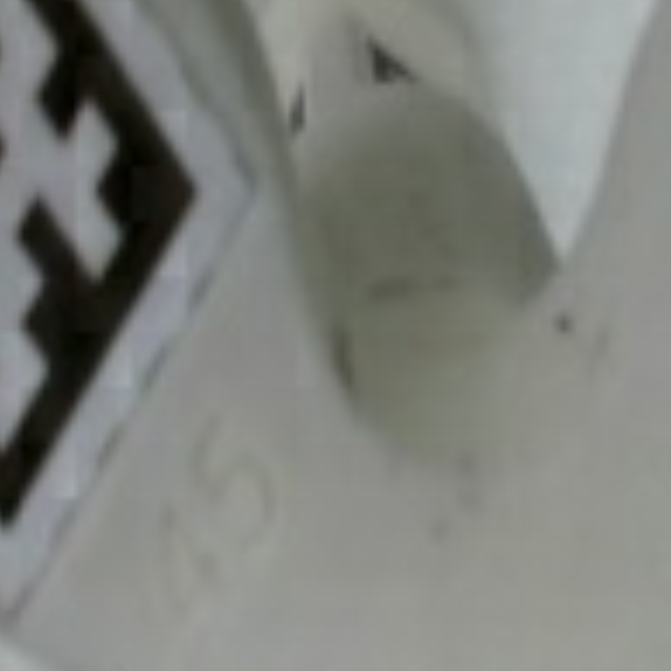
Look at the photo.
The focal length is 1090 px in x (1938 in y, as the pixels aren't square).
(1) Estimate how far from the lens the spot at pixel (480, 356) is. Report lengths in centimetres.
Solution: 8.4 centimetres
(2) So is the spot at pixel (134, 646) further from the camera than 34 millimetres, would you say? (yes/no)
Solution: yes
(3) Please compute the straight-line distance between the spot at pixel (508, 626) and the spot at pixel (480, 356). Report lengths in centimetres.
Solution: 1.2 centimetres
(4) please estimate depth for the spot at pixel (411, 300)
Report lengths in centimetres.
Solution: 9.1 centimetres
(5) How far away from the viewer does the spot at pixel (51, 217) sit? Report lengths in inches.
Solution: 2.8 inches
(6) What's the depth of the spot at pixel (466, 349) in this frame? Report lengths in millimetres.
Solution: 85 millimetres
